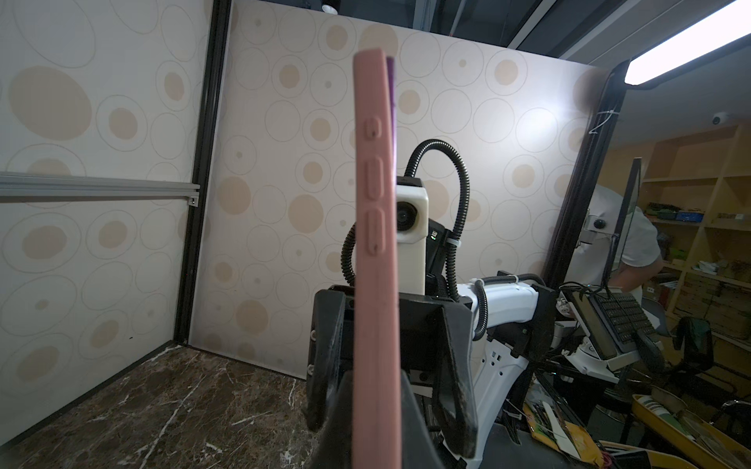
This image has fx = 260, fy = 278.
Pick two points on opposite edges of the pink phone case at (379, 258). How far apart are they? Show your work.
Real size ≈ 1.0 cm
Edges: (356, 258), (396, 259)
Size in the image = √((396 - 356)² + (259 - 258)²) = 40 px
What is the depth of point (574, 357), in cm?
116.4
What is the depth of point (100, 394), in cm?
57.2
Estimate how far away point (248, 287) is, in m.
0.809
